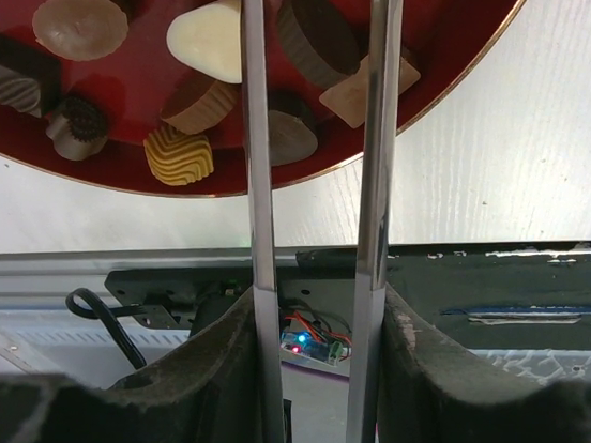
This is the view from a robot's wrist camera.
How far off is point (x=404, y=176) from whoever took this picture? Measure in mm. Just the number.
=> 236
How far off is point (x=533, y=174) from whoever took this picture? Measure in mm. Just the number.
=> 221
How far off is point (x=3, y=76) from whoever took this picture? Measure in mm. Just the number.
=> 204
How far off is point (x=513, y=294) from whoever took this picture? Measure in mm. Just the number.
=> 292
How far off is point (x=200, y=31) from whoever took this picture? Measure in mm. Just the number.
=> 169
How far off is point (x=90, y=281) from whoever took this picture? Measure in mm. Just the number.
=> 362
